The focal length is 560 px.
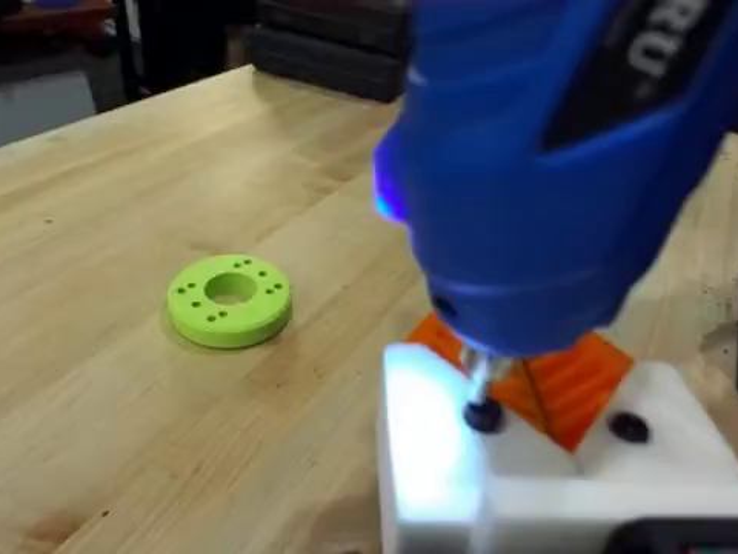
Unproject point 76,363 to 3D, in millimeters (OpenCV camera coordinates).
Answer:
(-192, 57, 363)

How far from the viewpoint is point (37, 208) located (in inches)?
19.60

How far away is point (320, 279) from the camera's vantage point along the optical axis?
1.508 feet

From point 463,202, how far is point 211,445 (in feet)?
0.896

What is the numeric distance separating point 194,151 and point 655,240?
58.0cm

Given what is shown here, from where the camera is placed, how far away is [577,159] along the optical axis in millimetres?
91

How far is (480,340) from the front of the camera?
126mm

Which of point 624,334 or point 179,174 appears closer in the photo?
point 624,334

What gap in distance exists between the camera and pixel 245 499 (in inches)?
11.85

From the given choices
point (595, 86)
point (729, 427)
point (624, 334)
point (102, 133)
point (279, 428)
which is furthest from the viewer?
point (102, 133)

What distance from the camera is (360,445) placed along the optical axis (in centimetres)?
33.7

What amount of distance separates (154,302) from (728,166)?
0.725 metres

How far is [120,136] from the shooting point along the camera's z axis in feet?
2.062

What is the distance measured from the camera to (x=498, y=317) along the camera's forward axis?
117 mm

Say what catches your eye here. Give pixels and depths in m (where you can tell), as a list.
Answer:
- screwdriver (565, 154): 0.091 m
- flat green ring (229, 300)
- dark screw (482, 416)

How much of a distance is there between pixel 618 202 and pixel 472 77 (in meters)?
0.032

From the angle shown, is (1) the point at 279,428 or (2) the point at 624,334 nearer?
(1) the point at 279,428

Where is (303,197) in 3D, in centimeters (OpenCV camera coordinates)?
(-6.6, -7.9, 56.1)
